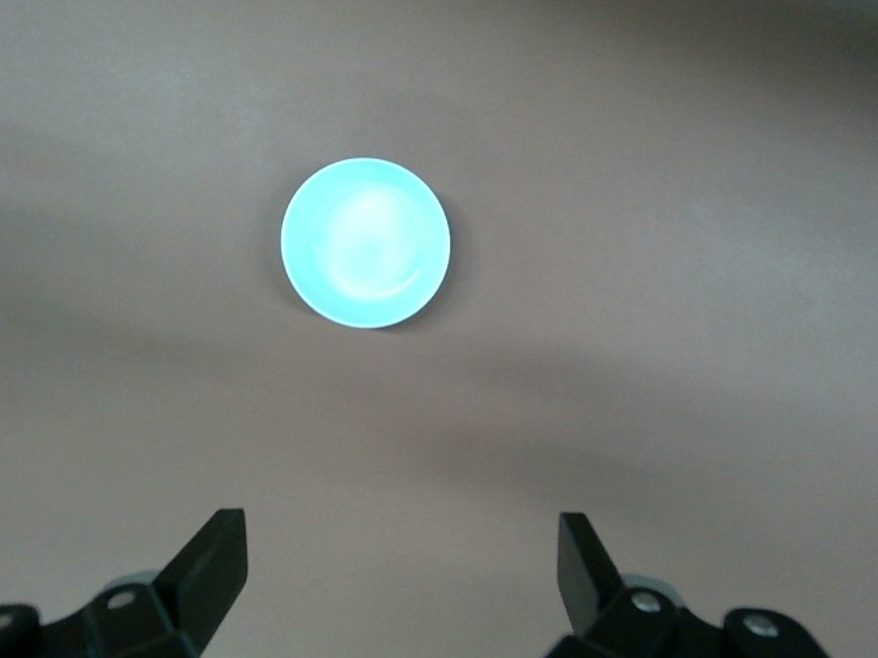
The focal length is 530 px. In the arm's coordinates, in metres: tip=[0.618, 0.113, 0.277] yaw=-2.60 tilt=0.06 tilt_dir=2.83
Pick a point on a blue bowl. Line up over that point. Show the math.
Blue bowl: at (366, 243)
Spot straight below the gripper: (413, 350)
Gap right in the picture ~ -0.034 m
Gap up in the picture ~ 0.088 m
Picture right, in the arm's axes = (cos(yaw), sin(yaw)) = (cos(-2.60), sin(-2.60)) = (-0.857, -0.516)
Picture up, in the arm's axes = (-sin(yaw), cos(yaw)) = (0.516, -0.857)
Move = gap right * picture right + gap up * picture up = -0.034 * (-0.857, -0.516) + 0.088 * (0.516, -0.857) = (0.075, -0.058) m
New position = tip + move = (0.618, 0.113) + (0.075, -0.058) = (0.693, 0.055) m
Length of the move = sqrt(0.075**2 + (-0.058)**2) = 0.095 m
Lined up before moving (within 0.02 m)? 0.095 >= 0.02, so no
